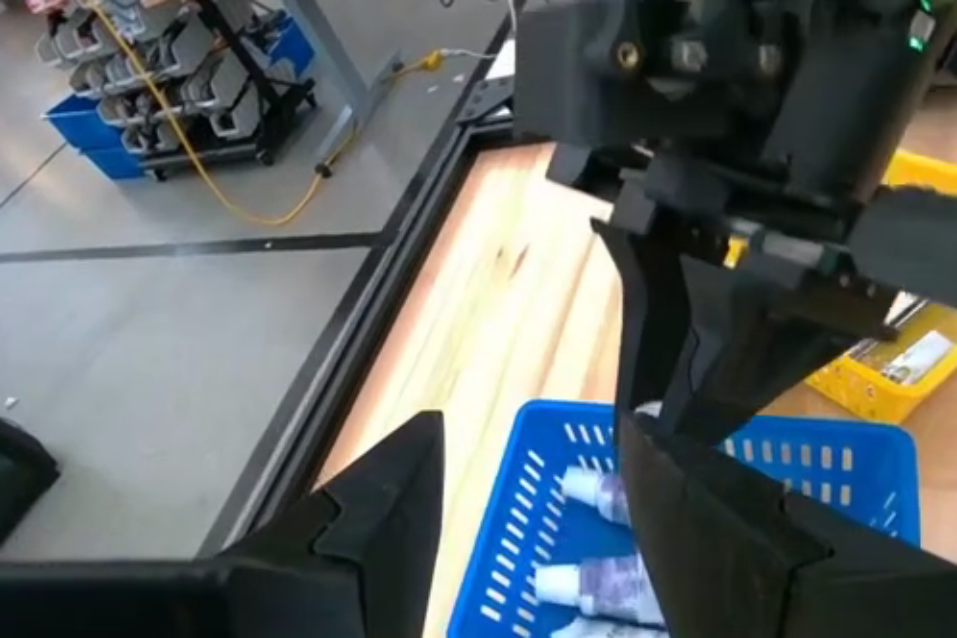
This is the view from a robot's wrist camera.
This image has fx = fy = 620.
Input: Say whether the arm needs to shift left or right to align with the blue slotted plastic bin at pixel (848,462).
Output: right
Input: Find how much the cap at pixel (558,579) is above or below the end effector axis, per the wrist camera. Use mm. Number only. Use signs: + is up.
Output: -135
Input: How far is it, along the gripper's heading, from the fingertips to the small white plastic toothpaste tube at pixel (600,587) (mm)? Number only.
Output: 111
Input: Exercise: find the lateral displacement from the fingertips to the cap at pixel (558,579). Use mm. Number only. Count right as positive.
Output: 23
Input: From the fingertips, how far forward (along the gripper axis) is the blue slotted plastic bin at pixel (848,462) (mm)? Number only.
Output: 107
Input: What forward distance along the gripper's pointing direction separates the fingertips from the cap at pixel (558,579) (mm)? Number only.
Output: 120
Input: Left or right of the claw is the small white plastic toothpaste tube at pixel (600,587)?
Output: right
